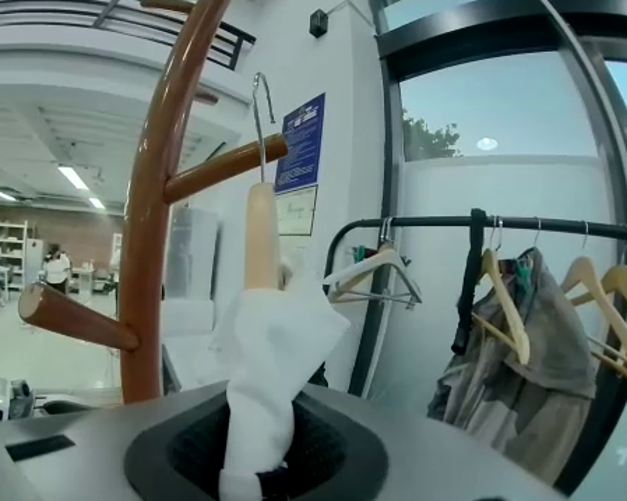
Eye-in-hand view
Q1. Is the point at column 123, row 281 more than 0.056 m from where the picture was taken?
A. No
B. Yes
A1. B. Yes

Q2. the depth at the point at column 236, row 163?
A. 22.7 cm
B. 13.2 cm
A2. B. 13.2 cm

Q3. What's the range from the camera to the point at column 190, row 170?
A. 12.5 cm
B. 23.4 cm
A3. A. 12.5 cm

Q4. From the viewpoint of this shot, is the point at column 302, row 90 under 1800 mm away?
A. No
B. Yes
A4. B. Yes

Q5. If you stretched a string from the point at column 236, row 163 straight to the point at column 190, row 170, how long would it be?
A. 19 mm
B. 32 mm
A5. B. 32 mm

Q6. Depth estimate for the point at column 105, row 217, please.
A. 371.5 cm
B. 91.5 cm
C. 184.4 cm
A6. A. 371.5 cm

